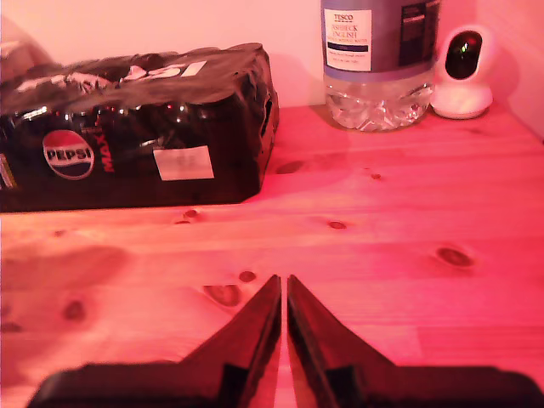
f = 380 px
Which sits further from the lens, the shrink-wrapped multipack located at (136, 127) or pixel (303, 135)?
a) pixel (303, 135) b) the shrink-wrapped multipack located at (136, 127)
a
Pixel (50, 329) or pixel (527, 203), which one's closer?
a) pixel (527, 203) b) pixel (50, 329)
b
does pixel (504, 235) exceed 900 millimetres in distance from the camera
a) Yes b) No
b
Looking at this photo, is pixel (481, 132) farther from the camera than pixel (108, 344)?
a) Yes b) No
a
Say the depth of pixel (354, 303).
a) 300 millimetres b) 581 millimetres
a
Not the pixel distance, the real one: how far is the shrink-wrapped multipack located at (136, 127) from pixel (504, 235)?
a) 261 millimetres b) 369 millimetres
b
